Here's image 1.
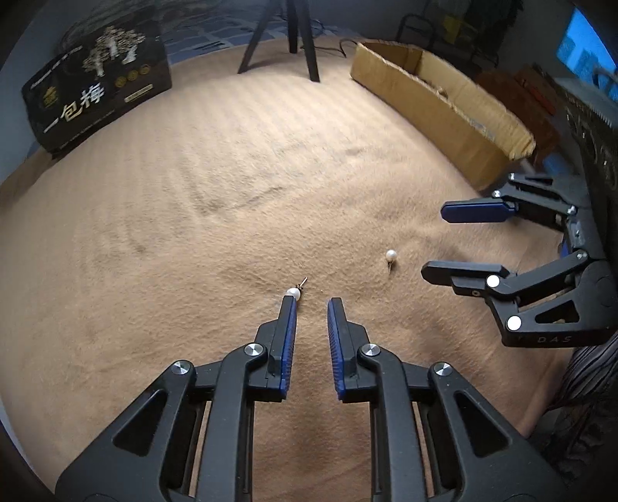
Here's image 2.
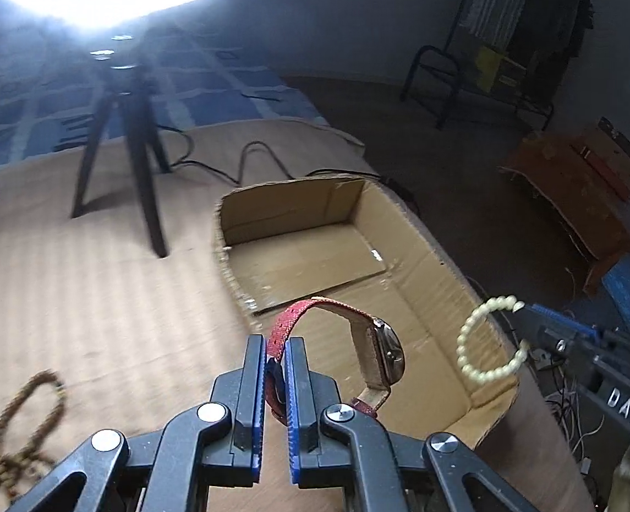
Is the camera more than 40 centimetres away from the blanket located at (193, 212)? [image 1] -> No.
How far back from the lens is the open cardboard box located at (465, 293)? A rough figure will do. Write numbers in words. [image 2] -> Twenty-eight centimetres.
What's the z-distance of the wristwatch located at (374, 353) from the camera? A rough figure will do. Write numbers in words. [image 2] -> Fourteen centimetres.
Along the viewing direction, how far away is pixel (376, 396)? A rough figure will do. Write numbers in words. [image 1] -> Six centimetres.
